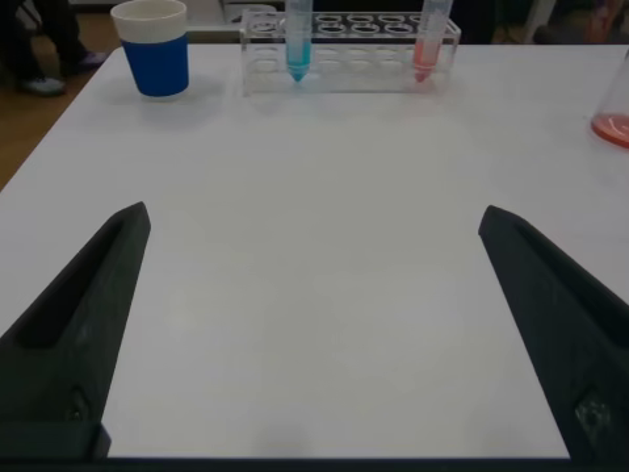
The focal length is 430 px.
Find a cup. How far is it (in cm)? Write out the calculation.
Pixel: (150, 20)
Opposite edges: (125, 50), (187, 48)
Size in pixels = sqrt((187 - 125)^2 + (50 - 48)^2) = 62 px
Real size: about 6.4 cm
Distance = focal length * real size / size in pixels = 430 * 6.4 / 62 = 44.4 cm
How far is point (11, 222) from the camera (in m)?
0.330
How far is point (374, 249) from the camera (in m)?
0.309
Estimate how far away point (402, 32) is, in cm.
48.0
